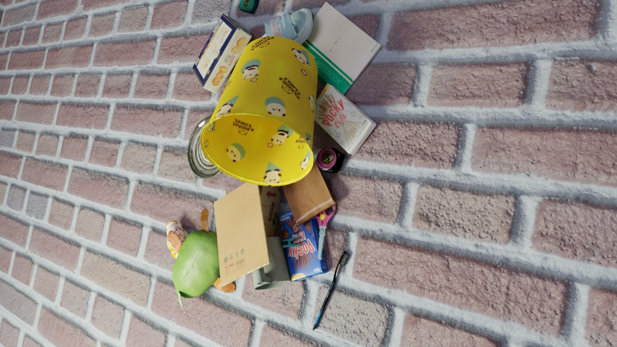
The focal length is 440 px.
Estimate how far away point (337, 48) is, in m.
1.030
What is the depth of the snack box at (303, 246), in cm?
99.4
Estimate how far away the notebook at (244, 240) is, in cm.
97.4
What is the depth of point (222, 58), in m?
1.173
